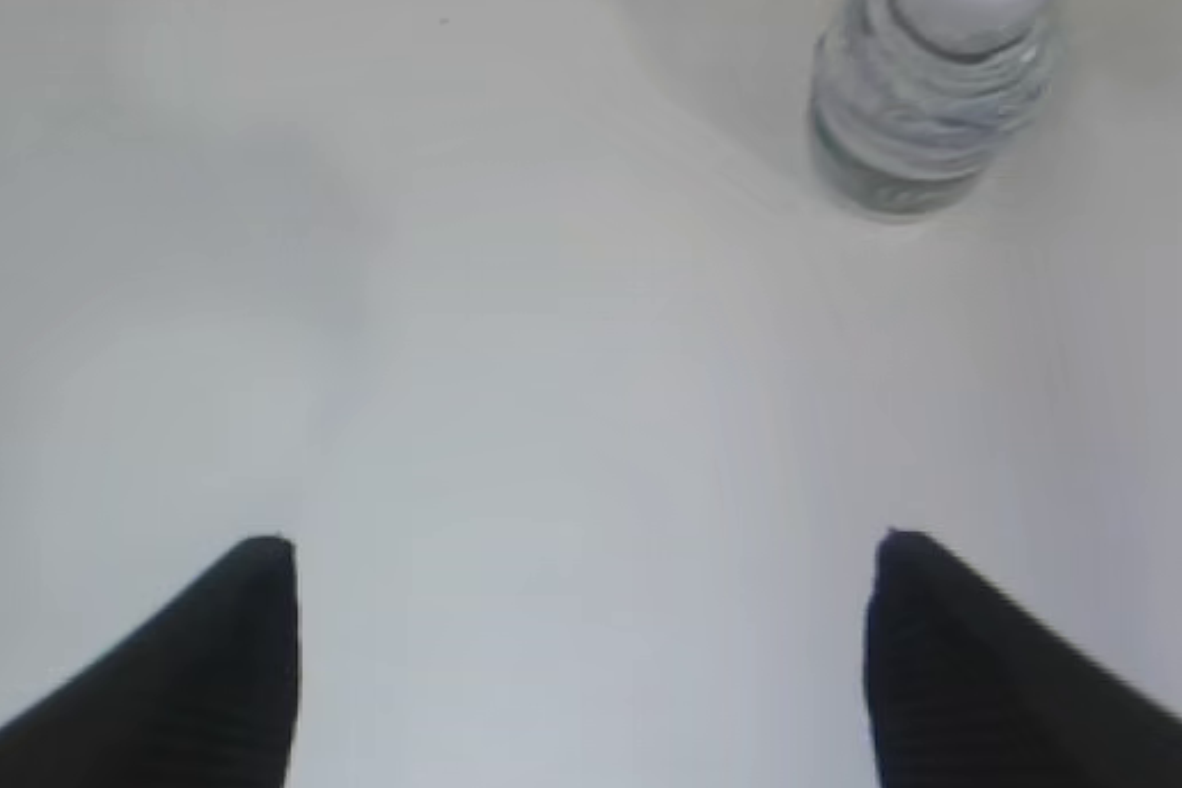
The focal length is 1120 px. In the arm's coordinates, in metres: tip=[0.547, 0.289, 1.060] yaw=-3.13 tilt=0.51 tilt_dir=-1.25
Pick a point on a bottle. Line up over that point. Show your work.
Bottle: pixel (938, 56)
Spot straight below the gripper: (705, 501)
Gap right in the image ≈ 0.060 m
Gap up in the image ≈ 0.107 m
Image right, in the arm's axes = (cos(yaw), sin(yaw)) = (cos(-3.13), sin(-3.13)) = (-1.000, -0.012)
Image up, in the arm's axes = (-sin(yaw), cos(yaw)) = (0.012, -1.000)
Move = gap right × image right + gap up × image up = 0.060 × (-1.000, -0.012) + 0.107 × (0.012, -1.000) = (-0.059, -0.108) m
Target = tip + move = (0.547, 0.289) + (-0.059, -0.108) = (0.488, 0.181) m
Length of the move = √((-0.059)² + (-0.108)²) = 0.123 m
Lined up before the move (within 0.02 m)? 0.123 ≥ 0.02, so no
